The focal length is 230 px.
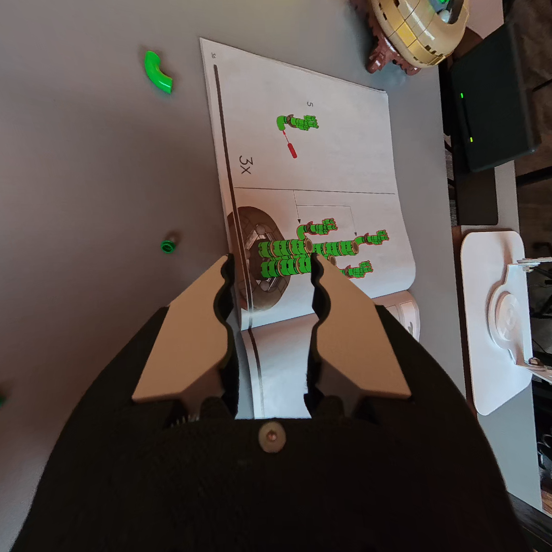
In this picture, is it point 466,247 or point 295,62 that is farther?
point 466,247

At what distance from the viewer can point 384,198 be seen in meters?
0.223

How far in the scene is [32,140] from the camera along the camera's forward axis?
116 mm

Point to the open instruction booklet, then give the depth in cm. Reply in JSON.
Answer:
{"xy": [313, 143], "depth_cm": 19.0}

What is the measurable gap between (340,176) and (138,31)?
0.162m

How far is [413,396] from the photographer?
62 millimetres

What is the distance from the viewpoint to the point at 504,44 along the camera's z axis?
0.231 meters

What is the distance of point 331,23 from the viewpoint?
0.658ft

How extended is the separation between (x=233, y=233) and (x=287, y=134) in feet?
0.300

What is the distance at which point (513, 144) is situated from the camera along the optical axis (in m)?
0.249

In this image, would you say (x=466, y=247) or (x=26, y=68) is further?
(x=466, y=247)

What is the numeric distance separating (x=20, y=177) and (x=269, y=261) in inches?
5.39

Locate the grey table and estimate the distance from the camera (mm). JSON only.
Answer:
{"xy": [89, 179], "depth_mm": 125}

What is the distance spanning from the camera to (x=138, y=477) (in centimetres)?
4.4

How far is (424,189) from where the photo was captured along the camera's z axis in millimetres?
251

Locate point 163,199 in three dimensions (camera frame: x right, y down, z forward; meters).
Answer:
(-0.068, -0.047, 0.141)

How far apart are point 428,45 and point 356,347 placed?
25.4cm

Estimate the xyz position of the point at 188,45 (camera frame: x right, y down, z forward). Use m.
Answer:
(-0.056, -0.148, 0.149)

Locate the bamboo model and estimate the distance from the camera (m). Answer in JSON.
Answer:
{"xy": [418, 32], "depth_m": 0.179}

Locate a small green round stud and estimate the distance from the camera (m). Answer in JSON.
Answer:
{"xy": [168, 245], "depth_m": 0.140}
